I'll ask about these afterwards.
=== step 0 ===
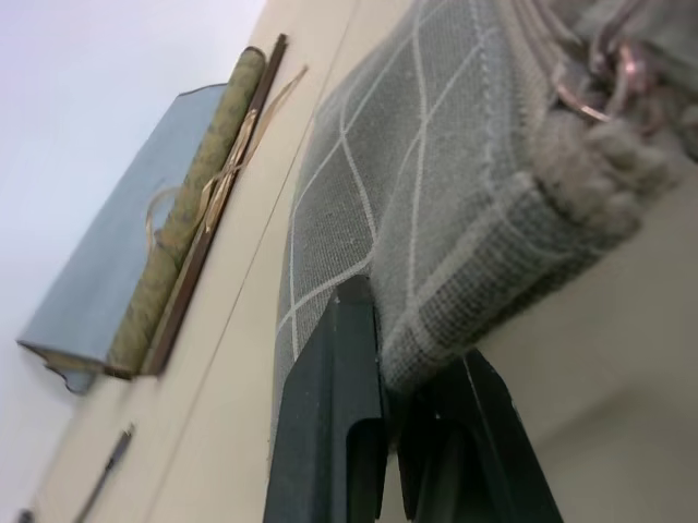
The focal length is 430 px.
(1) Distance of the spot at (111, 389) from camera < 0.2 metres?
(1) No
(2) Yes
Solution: 1
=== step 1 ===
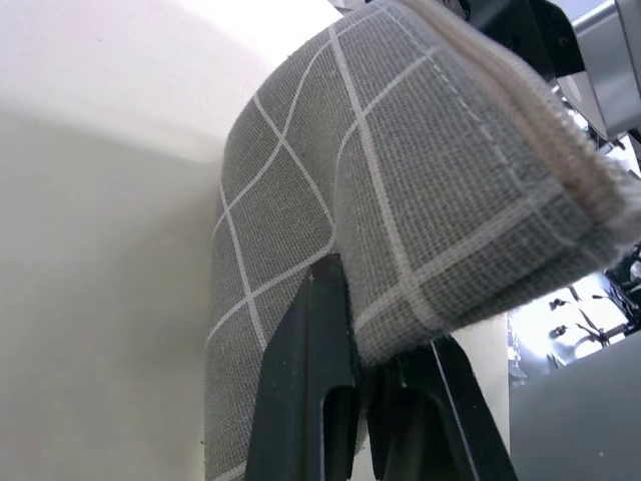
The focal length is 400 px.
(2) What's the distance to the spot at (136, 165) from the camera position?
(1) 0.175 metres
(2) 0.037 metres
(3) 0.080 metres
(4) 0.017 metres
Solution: 1
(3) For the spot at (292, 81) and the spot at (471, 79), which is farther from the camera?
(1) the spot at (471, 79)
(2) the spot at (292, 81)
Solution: 2
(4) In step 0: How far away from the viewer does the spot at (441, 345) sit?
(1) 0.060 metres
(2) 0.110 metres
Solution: 1
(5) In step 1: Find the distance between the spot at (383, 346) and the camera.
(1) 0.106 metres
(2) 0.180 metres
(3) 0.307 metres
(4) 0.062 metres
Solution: 4
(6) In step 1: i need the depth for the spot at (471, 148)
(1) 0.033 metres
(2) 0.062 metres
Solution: 2
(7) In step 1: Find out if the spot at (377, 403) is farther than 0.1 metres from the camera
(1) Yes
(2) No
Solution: 2
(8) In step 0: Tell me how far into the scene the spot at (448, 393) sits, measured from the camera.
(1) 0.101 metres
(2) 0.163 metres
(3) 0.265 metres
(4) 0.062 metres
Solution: 4
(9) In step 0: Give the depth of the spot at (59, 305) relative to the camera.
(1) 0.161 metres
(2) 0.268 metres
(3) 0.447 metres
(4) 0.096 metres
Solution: 3
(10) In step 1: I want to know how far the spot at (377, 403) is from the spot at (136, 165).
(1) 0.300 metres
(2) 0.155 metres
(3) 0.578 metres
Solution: 2
